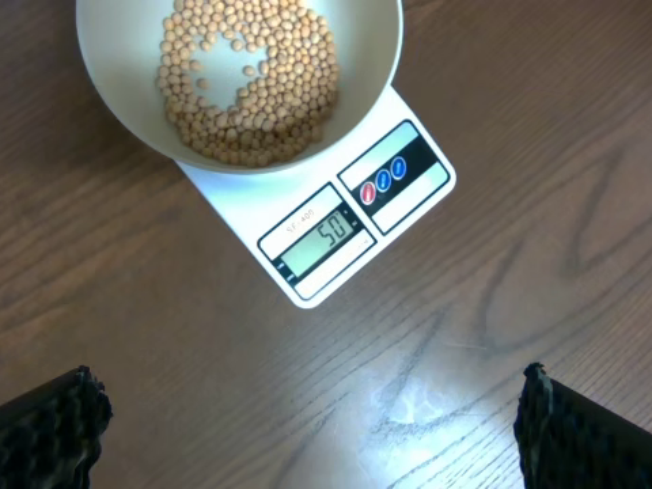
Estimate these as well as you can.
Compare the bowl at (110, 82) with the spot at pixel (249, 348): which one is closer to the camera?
bowl at (110, 82)
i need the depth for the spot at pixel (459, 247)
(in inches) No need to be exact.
13
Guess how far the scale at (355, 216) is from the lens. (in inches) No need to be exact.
12
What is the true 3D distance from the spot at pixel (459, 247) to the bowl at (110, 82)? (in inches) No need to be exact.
10
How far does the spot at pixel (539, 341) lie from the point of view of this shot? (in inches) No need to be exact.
13
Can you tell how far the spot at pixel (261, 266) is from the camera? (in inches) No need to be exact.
13
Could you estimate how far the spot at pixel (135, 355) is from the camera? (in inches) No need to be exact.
12
